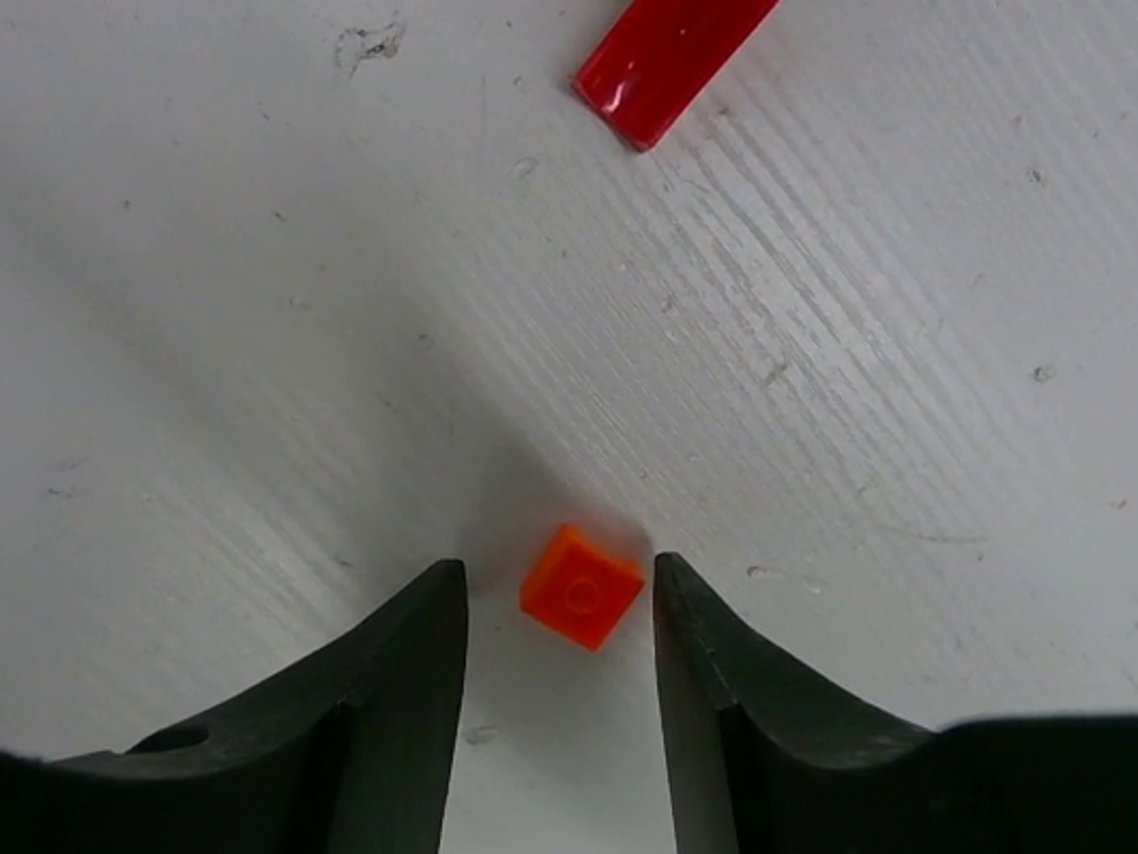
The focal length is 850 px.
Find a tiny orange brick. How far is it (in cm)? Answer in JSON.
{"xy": [585, 584], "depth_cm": 14.7}
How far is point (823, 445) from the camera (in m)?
0.154
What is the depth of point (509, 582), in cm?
15.4
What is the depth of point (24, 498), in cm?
14.1
